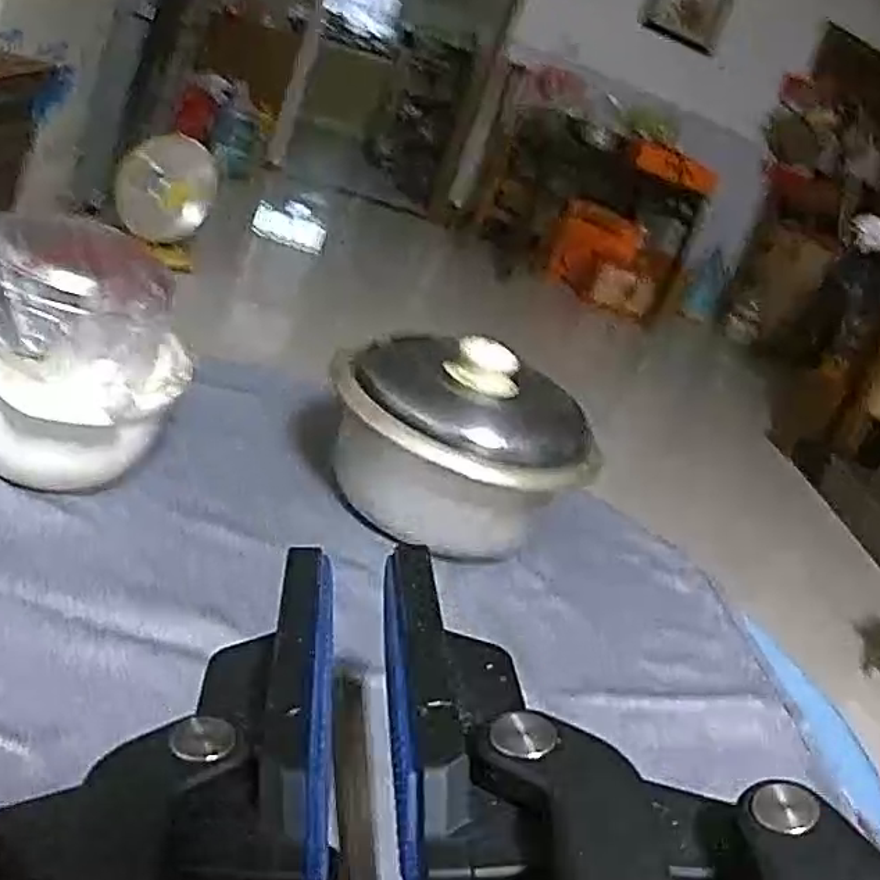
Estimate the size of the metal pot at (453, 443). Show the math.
Real span ~ 20.0 cm
Opposite edges: (335, 447), (596, 447)
Apparent span = 596 - 335 = 261 px
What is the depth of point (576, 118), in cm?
407.4
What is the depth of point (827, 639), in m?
1.854
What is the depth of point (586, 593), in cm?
63.7
